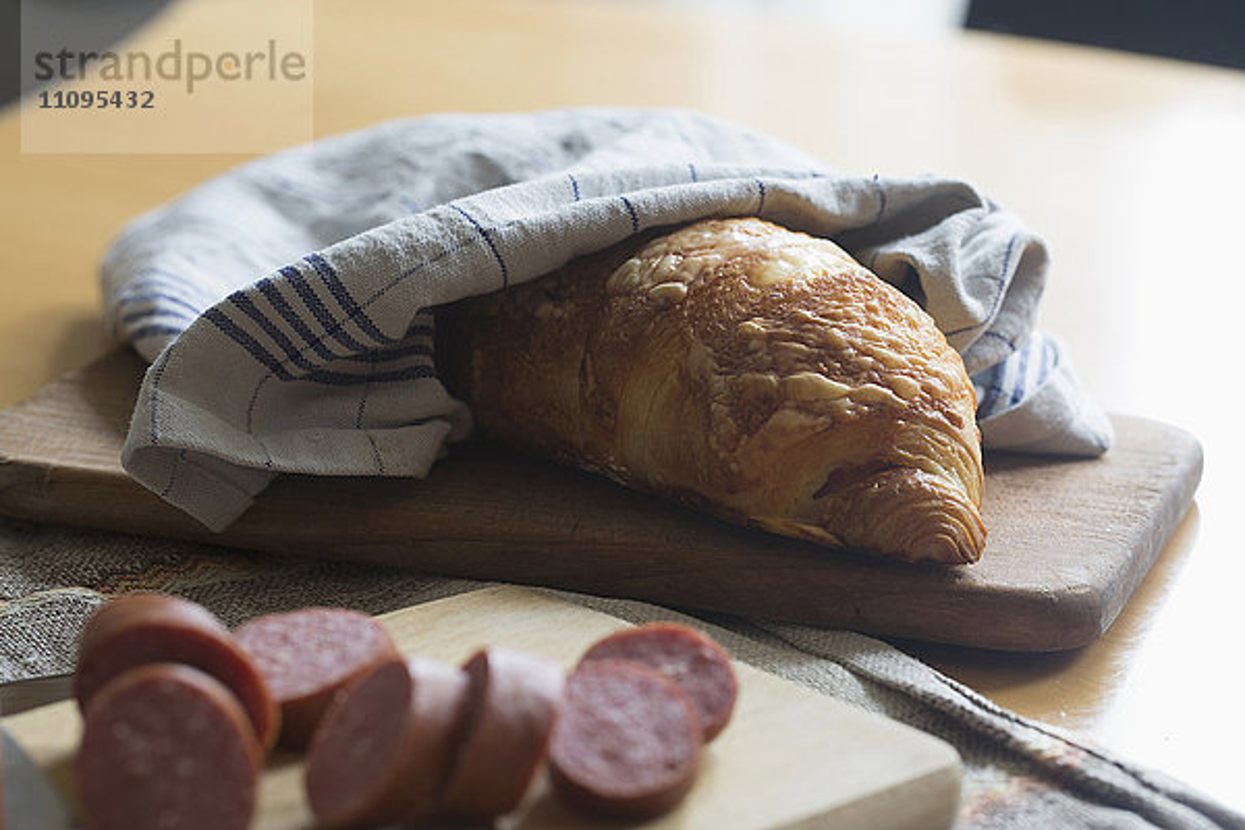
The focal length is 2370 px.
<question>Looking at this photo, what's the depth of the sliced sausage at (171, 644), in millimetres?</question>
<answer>535mm.</answer>
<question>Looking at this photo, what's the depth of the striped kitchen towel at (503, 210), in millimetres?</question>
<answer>706mm.</answer>
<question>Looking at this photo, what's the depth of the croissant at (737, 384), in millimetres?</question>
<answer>654mm.</answer>
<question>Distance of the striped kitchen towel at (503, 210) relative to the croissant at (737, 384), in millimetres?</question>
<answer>100mm.</answer>
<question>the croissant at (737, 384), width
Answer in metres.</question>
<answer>0.082m.</answer>
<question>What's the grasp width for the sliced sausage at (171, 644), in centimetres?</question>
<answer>4.3cm.</answer>
